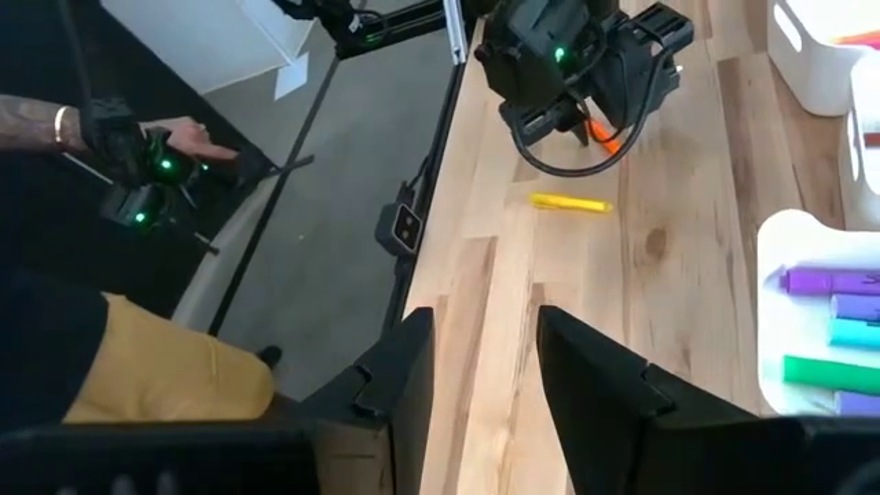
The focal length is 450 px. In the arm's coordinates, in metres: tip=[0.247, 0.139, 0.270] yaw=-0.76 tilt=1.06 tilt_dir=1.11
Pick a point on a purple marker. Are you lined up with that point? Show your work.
Purple marker: at (805, 281)
Spot straight below the gripper: (648, 484)
Error right in the image ≈ 0.137 m
Error up in the image ≈ 0.118 m
Image right, in the arm's axes = (cos(yaw), sin(yaw)) = (cos(-0.76), sin(-0.76)) = (0.725, -0.689)
Image up, in the arm's axes = (-sin(yaw), cos(yaw)) = (0.689, 0.725)
Move = error right * image right + error up * image up = 0.137 * (0.725, -0.689) + 0.118 * (0.689, 0.725) = (0.181, -0.009) m
Target = tip + move = (0.247, 0.139) + (0.181, -0.009) = (0.428, 0.130) m
Length of the move = sqrt(0.181^2 + (-0.009)^2) = 0.181 m
Lined up (within 0.02 m)? 0.181 >= 0.02, so no
